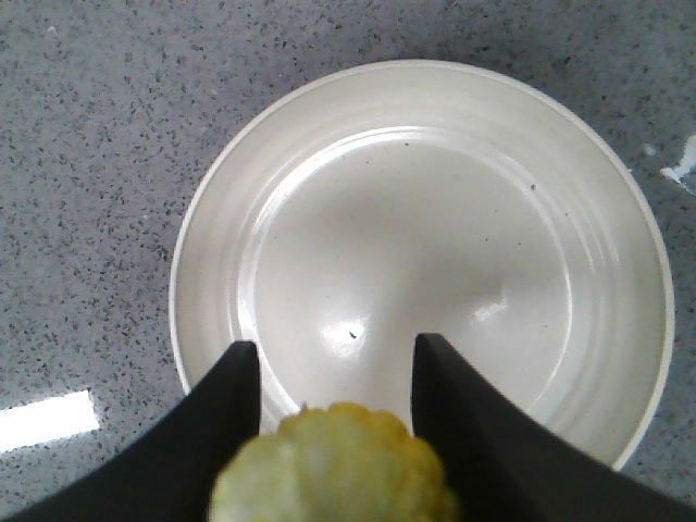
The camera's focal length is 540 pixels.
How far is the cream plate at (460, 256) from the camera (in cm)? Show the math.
Physical span ≈ 19.3 cm
Opposite edges: (182, 227), (670, 279)
Apparent span = √((670 - 182)² + (279 - 227)²) = 491 px
Depth = focal length · physical span / apparent span = 540 · 19.3 / 491 = 21.2 cm
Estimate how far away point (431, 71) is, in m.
0.212
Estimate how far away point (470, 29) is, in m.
0.233
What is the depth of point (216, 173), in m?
0.231
